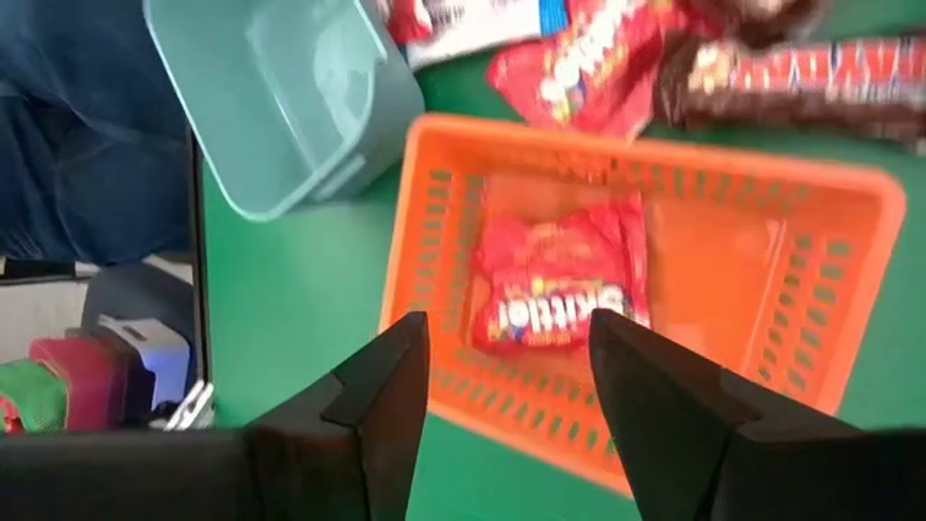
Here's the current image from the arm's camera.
How should the gripper move sideways to get away from the brown PayDay bar at (847, 86): to the left or to the right?
left
In which horizontal direction in the image should the gripper be moved to line up with the orange tray at (773, 226)?
right
Which vertical direction in the image should the gripper move in to line up with the brown PayDay bar at (847, 86)?
up
can you tell me if the orange tray at (773, 226) is down or up from the brown PayDay bar at (847, 86) in the picture?
down
